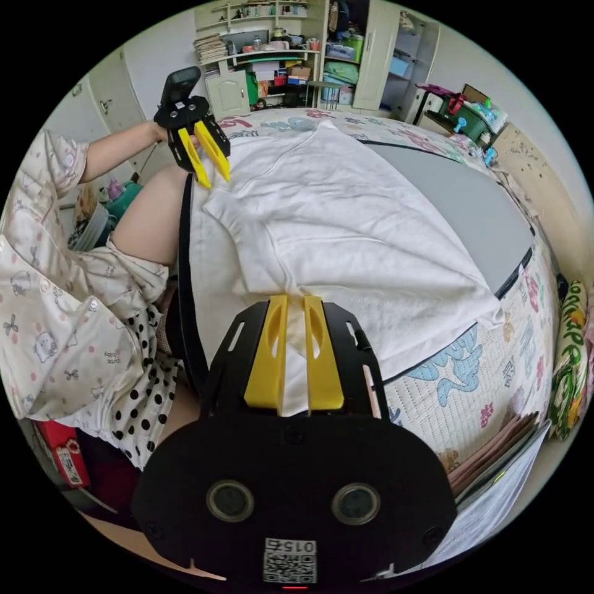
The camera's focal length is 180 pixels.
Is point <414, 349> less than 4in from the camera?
no
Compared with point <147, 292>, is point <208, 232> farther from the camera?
no
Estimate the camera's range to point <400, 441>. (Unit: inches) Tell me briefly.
The camera sees point <400, 441> at a depth of 1.6in.
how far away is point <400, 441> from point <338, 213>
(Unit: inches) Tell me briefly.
From point <338, 213> to point <400, 441> it is 10.8in.
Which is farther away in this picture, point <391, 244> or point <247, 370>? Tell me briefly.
Of the two, point <391, 244> and point <247, 370>, the farther is point <391, 244>.
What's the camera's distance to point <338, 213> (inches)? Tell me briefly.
The camera sees point <338, 213> at a depth of 9.7in.
